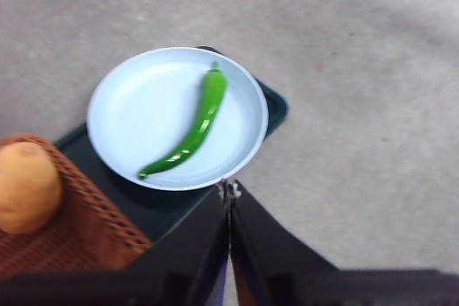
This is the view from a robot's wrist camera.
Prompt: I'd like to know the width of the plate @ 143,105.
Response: Around 20.4 centimeters.

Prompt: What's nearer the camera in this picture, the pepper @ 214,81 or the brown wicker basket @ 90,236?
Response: The brown wicker basket.

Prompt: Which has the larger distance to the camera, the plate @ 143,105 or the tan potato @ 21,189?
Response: The plate.

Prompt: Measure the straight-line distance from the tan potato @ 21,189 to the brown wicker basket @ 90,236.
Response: Around 7.7 centimeters.

